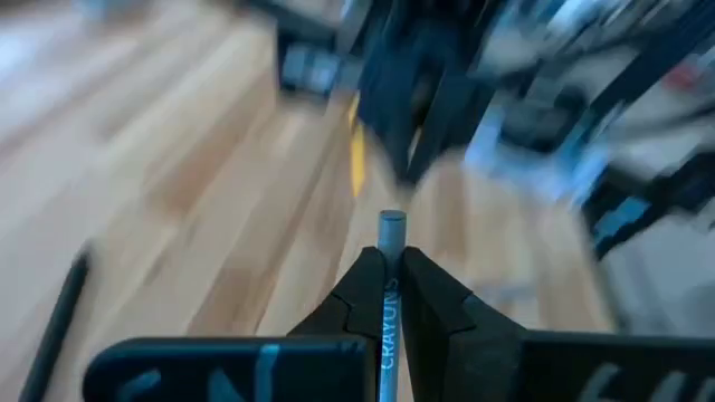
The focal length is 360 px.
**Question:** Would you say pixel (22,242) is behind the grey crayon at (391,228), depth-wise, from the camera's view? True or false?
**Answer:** true

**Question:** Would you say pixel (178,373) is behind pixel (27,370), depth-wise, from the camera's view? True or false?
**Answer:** false

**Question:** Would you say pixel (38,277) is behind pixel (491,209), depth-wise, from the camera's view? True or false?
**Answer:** false

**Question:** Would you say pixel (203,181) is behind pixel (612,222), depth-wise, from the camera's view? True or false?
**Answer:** false

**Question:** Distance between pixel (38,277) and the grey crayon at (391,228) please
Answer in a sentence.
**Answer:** The straight-line distance between pixel (38,277) and the grey crayon at (391,228) is 25 cm.

